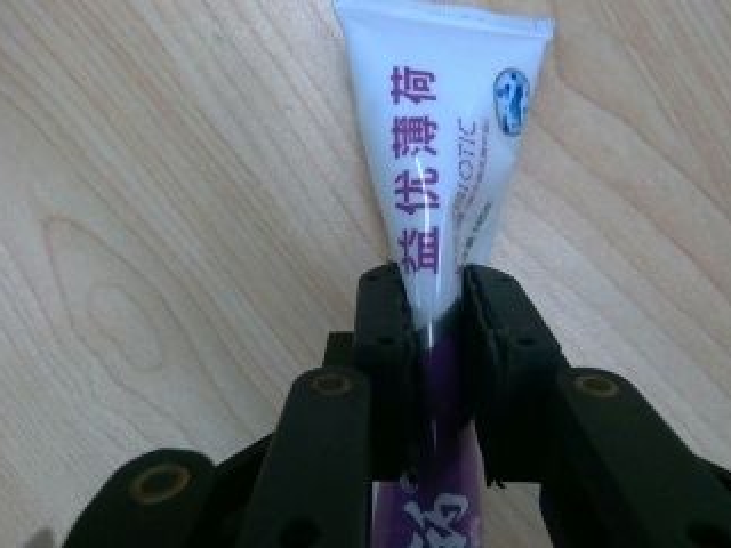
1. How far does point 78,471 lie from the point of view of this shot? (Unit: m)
0.123 meters from the camera.
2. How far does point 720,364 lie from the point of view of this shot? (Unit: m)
0.114 meters from the camera.
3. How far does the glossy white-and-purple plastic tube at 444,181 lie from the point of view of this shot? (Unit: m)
0.084 meters from the camera.
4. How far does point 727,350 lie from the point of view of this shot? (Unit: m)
0.114 meters from the camera.
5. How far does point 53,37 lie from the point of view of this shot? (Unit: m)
0.121 meters from the camera.
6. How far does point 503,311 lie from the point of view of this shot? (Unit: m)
0.080 meters from the camera.
